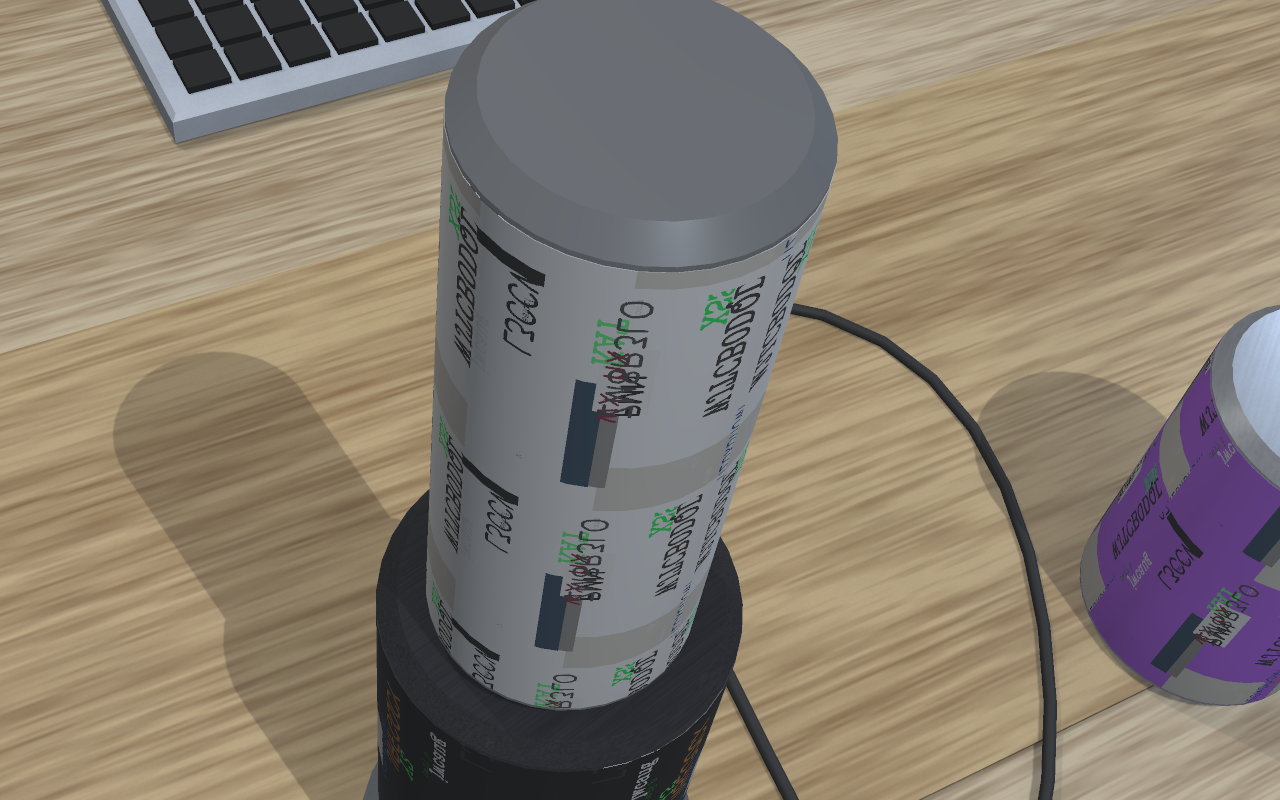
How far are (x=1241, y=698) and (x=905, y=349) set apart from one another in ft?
0.522

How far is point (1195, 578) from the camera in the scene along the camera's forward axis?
0.447m

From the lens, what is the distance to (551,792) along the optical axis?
30.9 cm

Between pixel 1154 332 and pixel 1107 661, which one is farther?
pixel 1154 332

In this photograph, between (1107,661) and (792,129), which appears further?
(1107,661)

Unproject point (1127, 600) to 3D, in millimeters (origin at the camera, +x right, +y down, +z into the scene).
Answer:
(145, 60, 476)

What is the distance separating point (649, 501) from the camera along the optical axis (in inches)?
9.59

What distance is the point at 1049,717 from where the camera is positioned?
0.476 m

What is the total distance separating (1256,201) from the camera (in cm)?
62.7

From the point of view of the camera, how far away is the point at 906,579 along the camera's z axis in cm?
50.3

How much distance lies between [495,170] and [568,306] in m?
0.020

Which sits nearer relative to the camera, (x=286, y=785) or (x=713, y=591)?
(x=713, y=591)

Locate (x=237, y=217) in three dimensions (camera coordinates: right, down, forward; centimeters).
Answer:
(-14.1, -6.4, 55.9)

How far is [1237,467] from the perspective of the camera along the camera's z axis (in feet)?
1.366

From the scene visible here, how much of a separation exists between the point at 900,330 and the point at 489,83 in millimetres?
373

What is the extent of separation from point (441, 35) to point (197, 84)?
0.307ft

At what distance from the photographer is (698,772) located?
1.494ft

